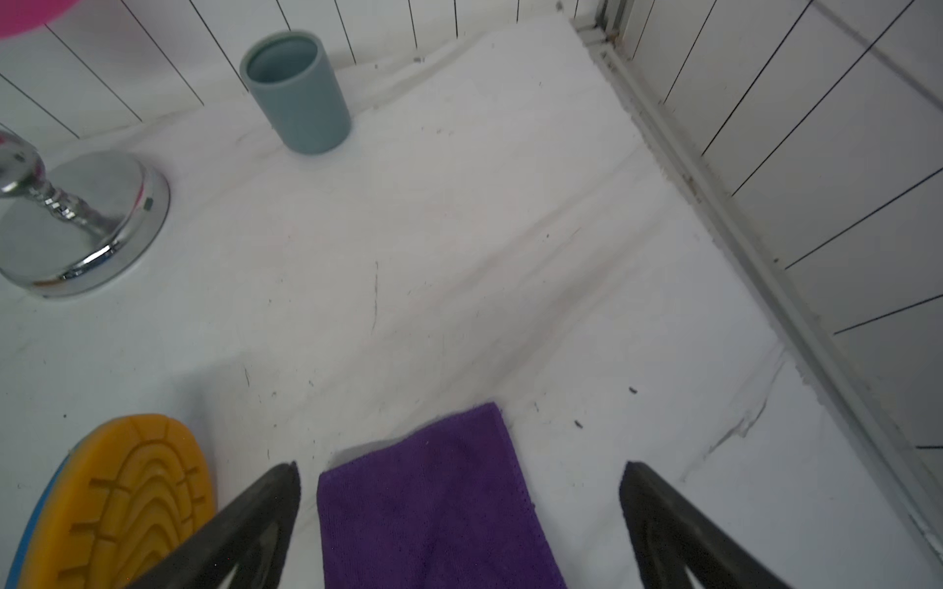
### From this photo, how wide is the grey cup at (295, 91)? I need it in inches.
2.9 inches.

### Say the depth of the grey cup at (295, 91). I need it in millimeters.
284 millimeters.

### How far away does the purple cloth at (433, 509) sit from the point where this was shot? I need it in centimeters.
19.7 centimeters.

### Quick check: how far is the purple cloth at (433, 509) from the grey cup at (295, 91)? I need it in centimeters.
32.1 centimeters.

